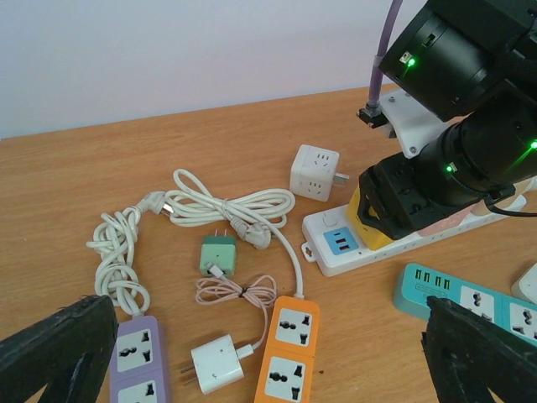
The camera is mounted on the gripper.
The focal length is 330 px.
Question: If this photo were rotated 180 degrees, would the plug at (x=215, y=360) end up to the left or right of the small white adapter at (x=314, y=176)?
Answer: right

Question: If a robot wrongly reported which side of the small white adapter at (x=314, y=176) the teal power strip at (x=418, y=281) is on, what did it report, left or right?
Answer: left

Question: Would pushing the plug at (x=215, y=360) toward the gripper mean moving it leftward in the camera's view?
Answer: no

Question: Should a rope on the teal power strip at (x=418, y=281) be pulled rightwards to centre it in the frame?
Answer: no

